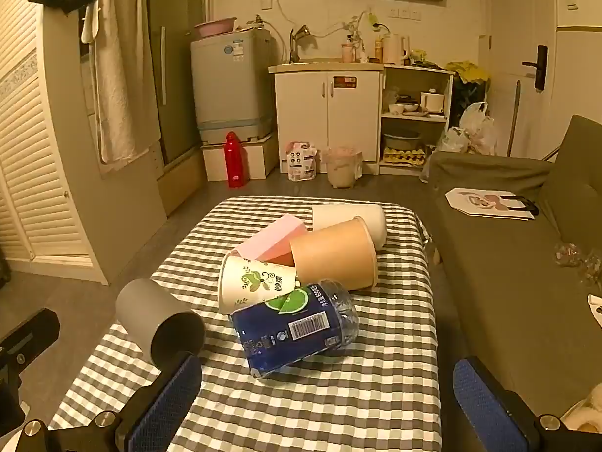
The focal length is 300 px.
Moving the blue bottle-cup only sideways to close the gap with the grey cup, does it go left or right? left
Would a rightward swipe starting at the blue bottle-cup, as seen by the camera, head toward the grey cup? no
